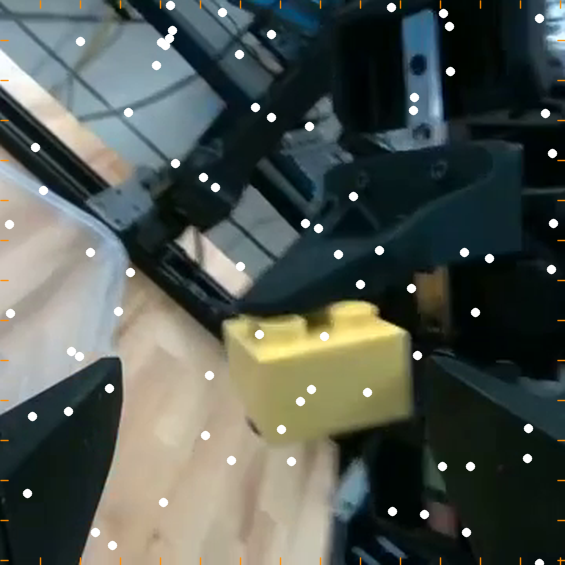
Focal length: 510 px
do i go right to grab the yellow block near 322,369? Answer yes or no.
yes
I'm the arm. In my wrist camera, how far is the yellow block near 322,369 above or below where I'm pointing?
0.003 m up
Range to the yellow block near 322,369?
0.105 m
